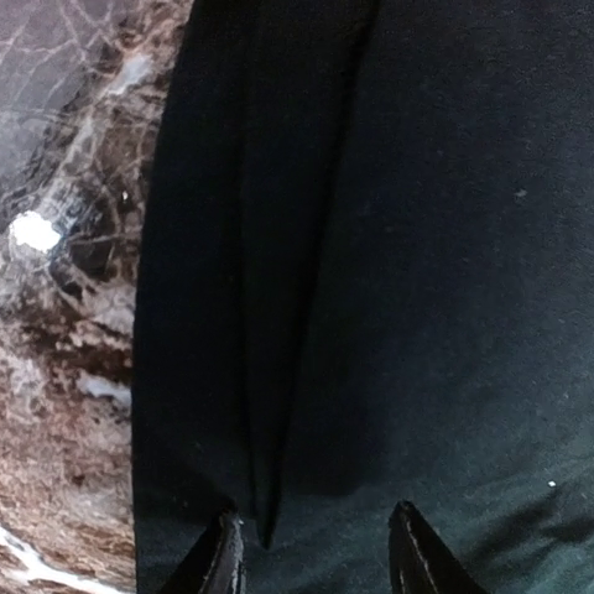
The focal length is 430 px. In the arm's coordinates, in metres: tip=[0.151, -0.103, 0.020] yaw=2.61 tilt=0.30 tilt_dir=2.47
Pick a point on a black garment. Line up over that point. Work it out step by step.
Black garment: pixel (426, 275)
Going straight down, the gripper lands at: (310, 507)
Offset right in the picture ≈ 0.024 m
Offset up in the picture ≈ 0.057 m
Picture right, in the arm's axes = (cos(yaw), sin(yaw)) = (cos(2.61), sin(2.61)) = (-0.862, 0.507)
Picture up, in the arm's axes = (-sin(yaw), cos(yaw)) = (-0.507, -0.862)
Move = offset right × picture right + offset up × picture up = 0.024 × (-0.862, 0.507) + 0.057 × (-0.507, -0.862) = (-0.050, -0.037) m
New position = tip + move = (0.151, -0.103) + (-0.050, -0.037) = (0.101, -0.140) m
Length of the move = √((-0.050)² + (-0.037)²) = 0.062 m
Lined up already (within 0.02 m)? 0.062 ≥ 0.02, so no
